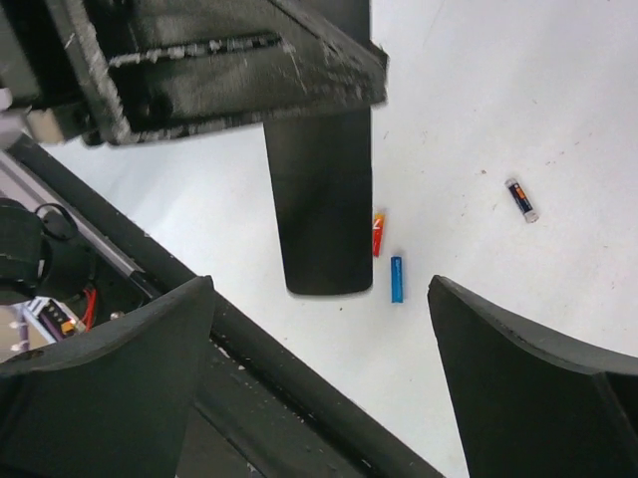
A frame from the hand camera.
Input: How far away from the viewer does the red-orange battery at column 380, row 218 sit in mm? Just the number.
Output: 382
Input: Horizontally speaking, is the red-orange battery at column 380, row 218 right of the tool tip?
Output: Yep.
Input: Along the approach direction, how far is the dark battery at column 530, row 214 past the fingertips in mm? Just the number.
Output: 156
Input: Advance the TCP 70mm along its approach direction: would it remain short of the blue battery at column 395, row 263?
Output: Yep.
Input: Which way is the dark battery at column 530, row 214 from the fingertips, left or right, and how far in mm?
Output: right by 187
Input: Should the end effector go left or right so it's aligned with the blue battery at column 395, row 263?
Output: right
